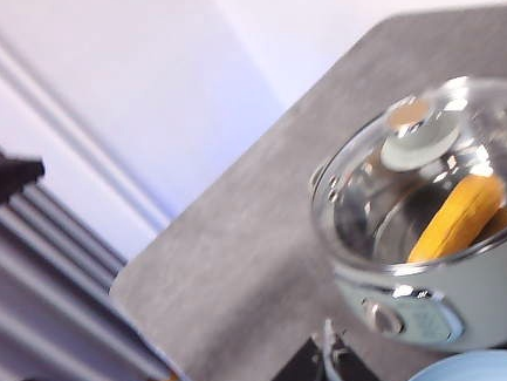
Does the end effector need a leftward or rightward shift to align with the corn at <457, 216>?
Right.

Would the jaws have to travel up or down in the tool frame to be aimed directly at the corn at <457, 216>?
Down.

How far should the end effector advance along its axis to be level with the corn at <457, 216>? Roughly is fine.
14 in.

